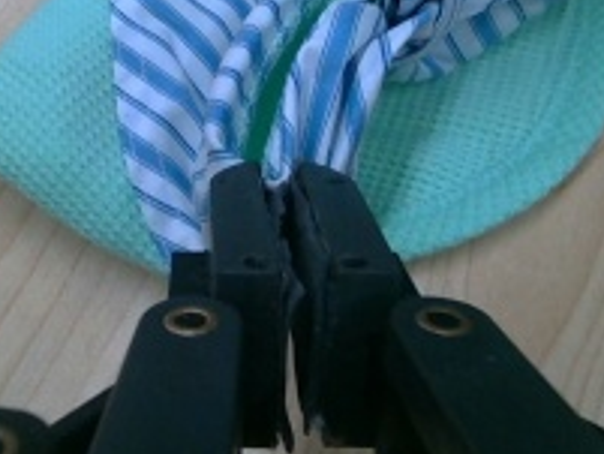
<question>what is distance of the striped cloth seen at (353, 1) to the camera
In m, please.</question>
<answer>approx. 0.137 metres</answer>
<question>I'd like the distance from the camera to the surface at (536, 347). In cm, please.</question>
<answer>approx. 14.2 centimetres</answer>
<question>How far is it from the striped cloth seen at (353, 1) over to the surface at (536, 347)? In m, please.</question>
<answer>approx. 0.080 metres</answer>
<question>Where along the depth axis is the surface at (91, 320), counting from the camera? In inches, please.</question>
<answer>approx. 5.6 inches</answer>
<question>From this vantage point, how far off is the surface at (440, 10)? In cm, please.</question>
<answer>approx. 14.8 centimetres</answer>
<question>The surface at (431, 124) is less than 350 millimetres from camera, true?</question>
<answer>yes</answer>
